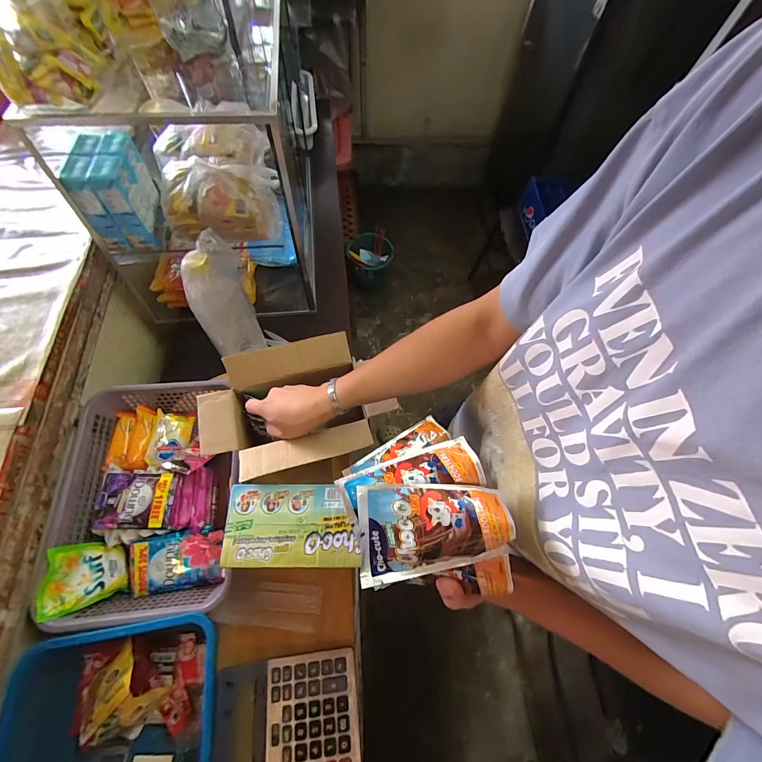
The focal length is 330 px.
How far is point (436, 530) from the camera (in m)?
0.28
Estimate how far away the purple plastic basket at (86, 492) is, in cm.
55.9
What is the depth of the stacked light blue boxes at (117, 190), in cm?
55.4
